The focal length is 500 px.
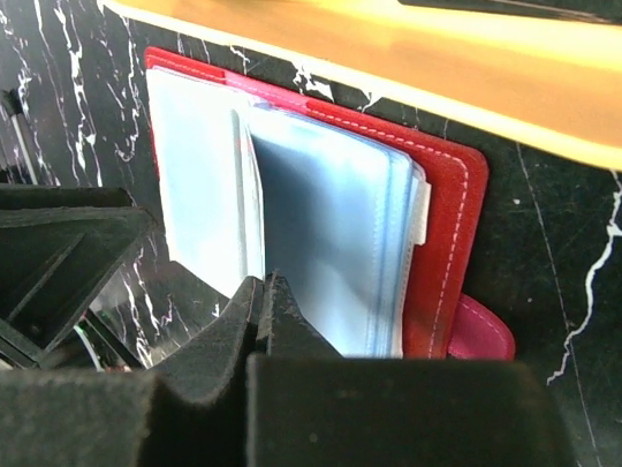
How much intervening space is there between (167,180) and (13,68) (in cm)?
25.8

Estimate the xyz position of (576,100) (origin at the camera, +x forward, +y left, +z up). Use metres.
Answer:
(0.073, -0.038, 0.019)

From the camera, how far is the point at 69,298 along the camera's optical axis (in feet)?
0.742

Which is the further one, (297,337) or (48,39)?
(48,39)

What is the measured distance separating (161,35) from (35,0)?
149mm

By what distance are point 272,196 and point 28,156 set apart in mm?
352

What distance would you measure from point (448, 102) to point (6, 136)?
1.748 ft

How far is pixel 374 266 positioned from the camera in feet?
0.481

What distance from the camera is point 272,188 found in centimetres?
16.9

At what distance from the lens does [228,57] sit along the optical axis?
0.570ft

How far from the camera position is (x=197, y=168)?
0.640ft

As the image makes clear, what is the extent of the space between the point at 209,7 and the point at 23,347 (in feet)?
0.534

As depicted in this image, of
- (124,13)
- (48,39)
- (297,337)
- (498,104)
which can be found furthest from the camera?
(48,39)

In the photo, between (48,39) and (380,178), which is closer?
(380,178)

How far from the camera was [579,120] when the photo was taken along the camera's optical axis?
0.216 ft

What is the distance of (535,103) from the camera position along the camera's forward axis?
0.232ft

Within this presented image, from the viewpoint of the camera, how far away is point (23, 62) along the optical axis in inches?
13.79

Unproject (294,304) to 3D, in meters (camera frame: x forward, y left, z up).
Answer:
(0.115, 0.004, -0.016)

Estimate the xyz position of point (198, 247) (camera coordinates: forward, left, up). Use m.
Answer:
(0.212, 0.048, -0.006)

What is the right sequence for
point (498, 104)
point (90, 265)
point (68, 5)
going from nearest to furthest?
point (498, 104) < point (90, 265) < point (68, 5)

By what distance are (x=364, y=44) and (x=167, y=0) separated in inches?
2.49

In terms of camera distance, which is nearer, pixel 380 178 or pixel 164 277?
pixel 380 178

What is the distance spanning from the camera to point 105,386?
0.032 m
